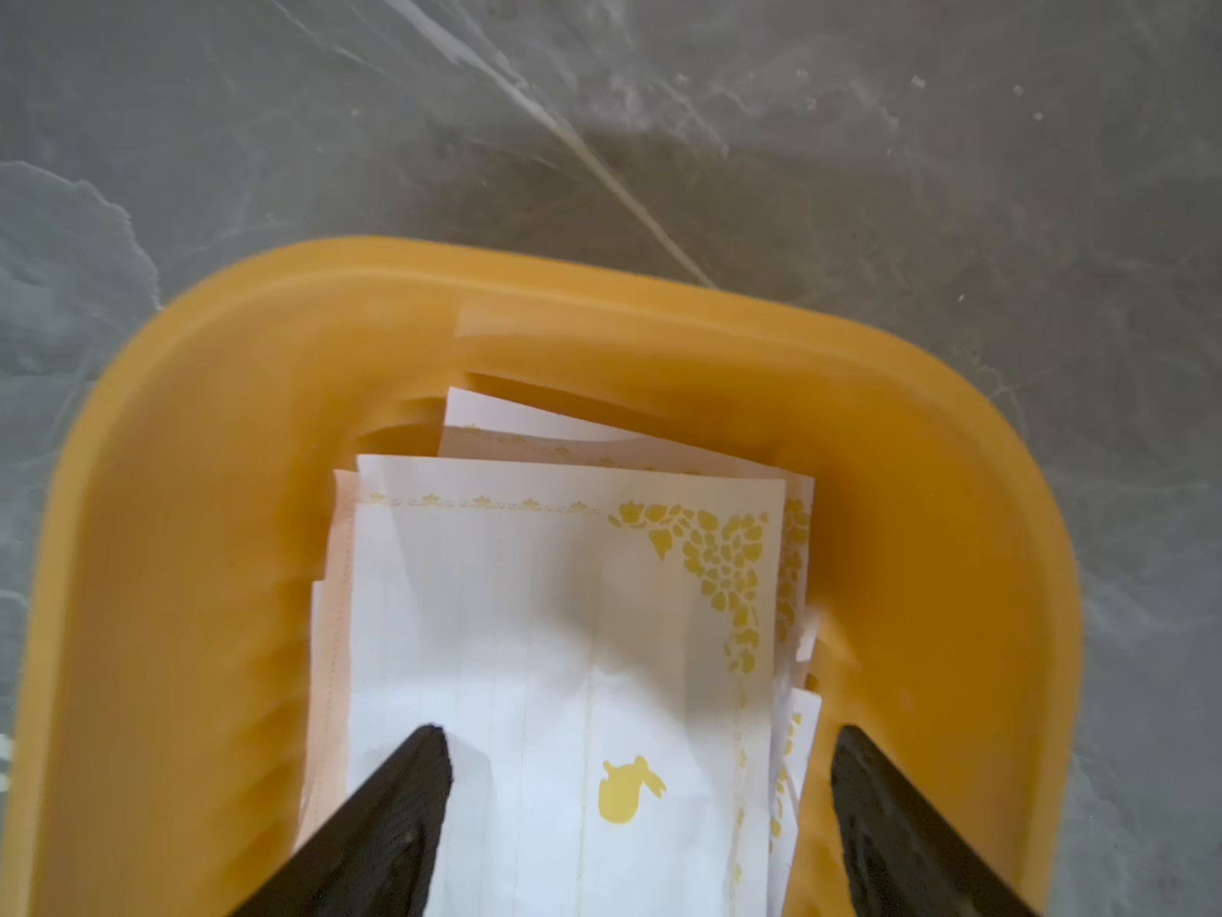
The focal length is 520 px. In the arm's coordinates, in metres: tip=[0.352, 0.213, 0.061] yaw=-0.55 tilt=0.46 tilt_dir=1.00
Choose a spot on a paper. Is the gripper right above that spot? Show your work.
Paper: pixel (564, 616)
Going straight down, the gripper lands at: (631, 703)
Error right in the image ≈ -0.015 m
Error up in the image ≈ 0.019 m
Image right, in the arm's axes = (cos(yaw), sin(yaw)) = (cos(-0.55), sin(-0.55)) = (0.853, -0.523)
Image up, in the arm's axes = (-sin(yaw), cos(yaw)) = (0.523, 0.853)
Move = error right × image right + error up × image up = -0.015 × (0.853, -0.523) + 0.019 × (0.523, 0.853) = (-0.003, 0.024) m
Target = tip + move = (0.352, 0.213) + (-0.003, 0.024) = (0.349, 0.237) m
Distance to move = √((-0.003)² + 0.024²) = 0.024 m
Lined up (within 0.02 m)? 0.024 ≥ 0.02, so no
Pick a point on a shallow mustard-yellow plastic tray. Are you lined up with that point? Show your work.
Shallow mustard-yellow plastic tray: pixel (156, 520)
Going straight down, the gripper lands at: (631, 703)
Error right in the image ≈ -0.086 m
Error up in the image ≈ 0.040 m
Image right, in the arm's axes = (cos(yaw), sin(yaw)) = (cos(-0.55), sin(-0.55)) = (0.853, -0.523)
Image up, in the arm's axes = (-sin(yaw), cos(yaw)) = (0.523, 0.853)
Move = error right × image right + error up × image up = -0.086 × (0.853, -0.523) + 0.040 × (0.523, 0.853) = (-0.052, 0.079) m
Target = tip + move = (0.352, 0.213) + (-0.052, 0.079) = (0.300, 0.292) m
Distance to move = √((-0.052)² + 0.079²) = 0.095 m
Lined up (within 0.02 m)? 0.095 ≥ 0.02, so no
